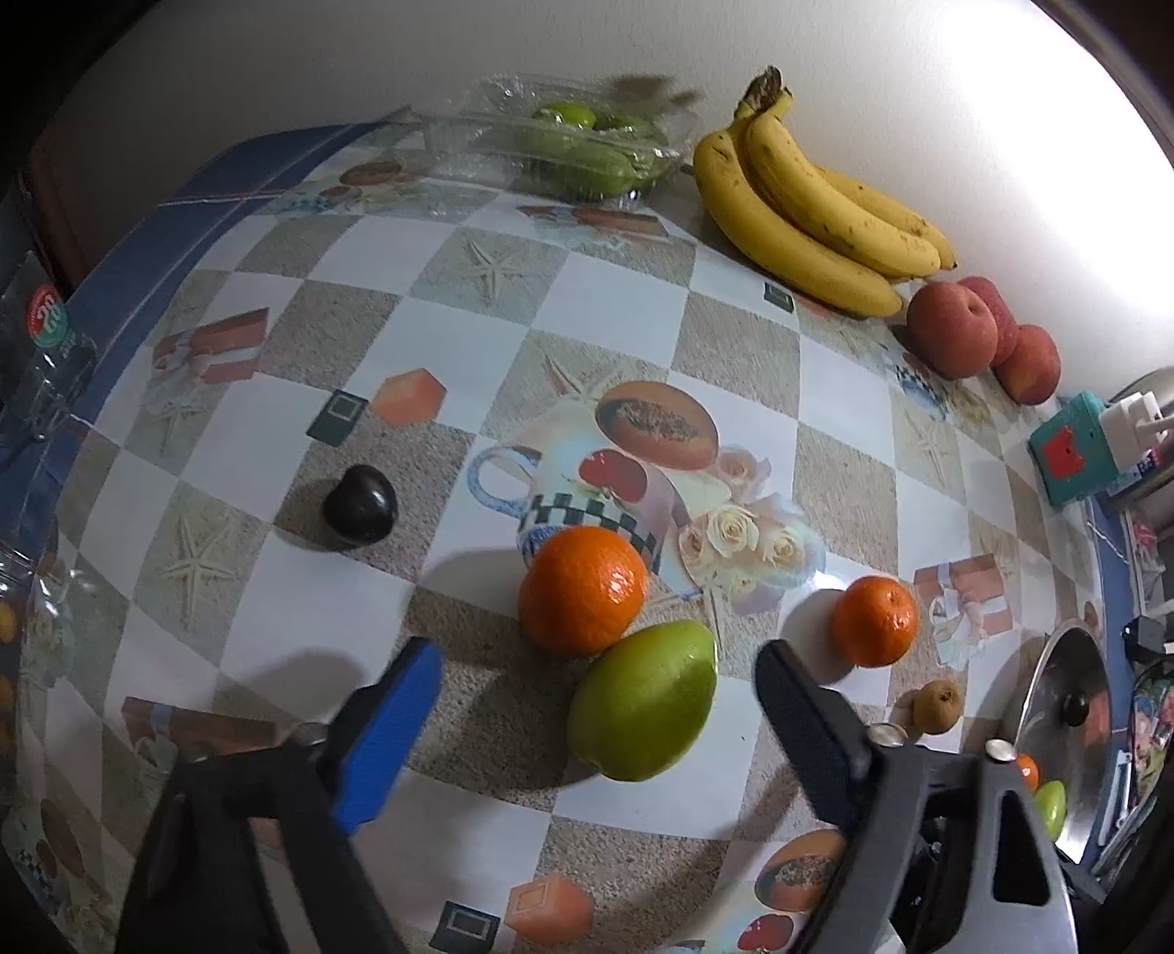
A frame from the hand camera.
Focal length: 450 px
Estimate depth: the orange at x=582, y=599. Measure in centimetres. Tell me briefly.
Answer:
The depth of the orange at x=582, y=599 is 11.8 centimetres.
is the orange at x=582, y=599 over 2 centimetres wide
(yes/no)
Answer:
yes
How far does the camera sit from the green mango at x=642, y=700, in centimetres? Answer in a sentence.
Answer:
From the viewpoint of this photo, the green mango at x=642, y=700 is 11.1 centimetres away.
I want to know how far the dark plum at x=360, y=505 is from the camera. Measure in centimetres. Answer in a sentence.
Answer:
In this image, the depth of the dark plum at x=360, y=505 is roughly 13.2 centimetres.
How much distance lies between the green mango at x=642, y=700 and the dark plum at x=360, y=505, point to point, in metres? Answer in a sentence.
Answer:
The real-world distance between the green mango at x=642, y=700 and the dark plum at x=360, y=505 is approximately 0.104 metres.
